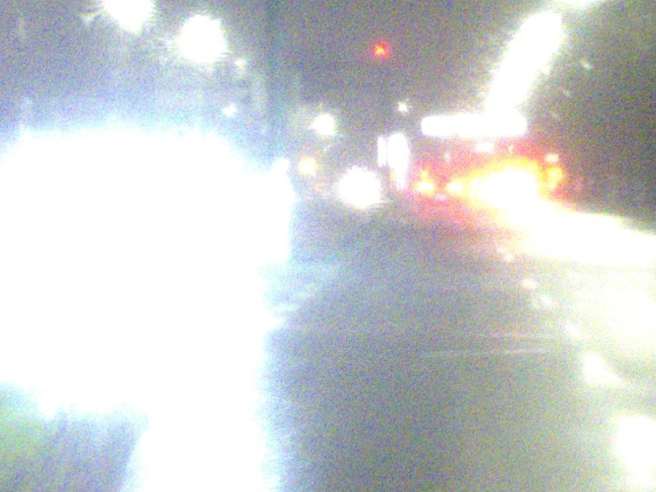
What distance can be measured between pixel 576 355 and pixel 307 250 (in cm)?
1919

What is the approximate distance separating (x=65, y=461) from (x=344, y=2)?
28510mm

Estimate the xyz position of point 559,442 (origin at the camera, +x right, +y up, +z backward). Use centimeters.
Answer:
(138, -117, -1645)

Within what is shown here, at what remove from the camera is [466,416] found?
17.9m

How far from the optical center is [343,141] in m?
42.3

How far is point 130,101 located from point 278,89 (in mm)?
3962

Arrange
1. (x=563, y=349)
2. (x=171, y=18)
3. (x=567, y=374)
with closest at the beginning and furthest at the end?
(x=567, y=374) < (x=563, y=349) < (x=171, y=18)

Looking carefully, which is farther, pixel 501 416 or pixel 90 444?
pixel 501 416

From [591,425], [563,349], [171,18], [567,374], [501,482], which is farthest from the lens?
[171,18]

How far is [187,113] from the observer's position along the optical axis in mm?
42305

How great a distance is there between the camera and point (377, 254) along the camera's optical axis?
42341 mm

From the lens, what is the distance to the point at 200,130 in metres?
42.3

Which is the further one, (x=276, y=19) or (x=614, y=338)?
(x=276, y=19)

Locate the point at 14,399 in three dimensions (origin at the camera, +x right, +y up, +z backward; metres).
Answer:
(-1.80, -0.88, -15.97)

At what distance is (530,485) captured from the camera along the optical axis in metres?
14.0

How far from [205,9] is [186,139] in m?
2.00

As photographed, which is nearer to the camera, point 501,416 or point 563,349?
point 501,416

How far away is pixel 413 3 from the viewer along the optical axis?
1660 inches

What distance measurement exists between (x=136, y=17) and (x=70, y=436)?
27.7 metres

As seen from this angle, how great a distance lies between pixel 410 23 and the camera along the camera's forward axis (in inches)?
1664

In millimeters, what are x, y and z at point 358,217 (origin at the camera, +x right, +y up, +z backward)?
(474, 446, -42411)

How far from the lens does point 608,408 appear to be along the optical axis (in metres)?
18.3

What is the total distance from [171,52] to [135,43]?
0.56 metres
